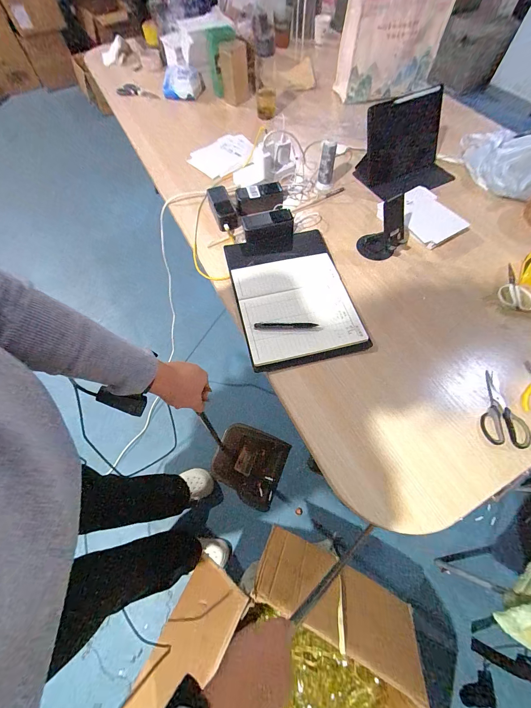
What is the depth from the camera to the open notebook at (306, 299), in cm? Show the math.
Edge pixels: (295, 233), (326, 359)
True span parallel to the image plane: about 30.1 cm
Span in the image = sqrt((326 - 295)^2 + (359 - 233)^2) = 130 px
Focal length: about 280 px
Distance from the camera = focal length * true span / span in the image = 280 * 30.1 / 130 = 64.8 cm
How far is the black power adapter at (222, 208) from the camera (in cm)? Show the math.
Edge pixels: (213, 187), (232, 231)
True span parallel to the image plane: about 13.2 cm
Span in the image = sqrt((232 - 213)^2 + (231 - 187)^2) = 48 px
Distance from the camera = focal length * true span / span in the image = 280 * 13.2 / 48 = 77.0 cm
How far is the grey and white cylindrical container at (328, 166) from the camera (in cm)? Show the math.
Edge pixels: (330, 141), (323, 192)
True span parallel to the image plane: about 14.8 cm
Span in the image = sqrt((330 - 323)^2 + (192 - 141)^2) = 51 px
Distance from the camera = focal length * true span / span in the image = 280 * 14.8 / 51 = 81.3 cm
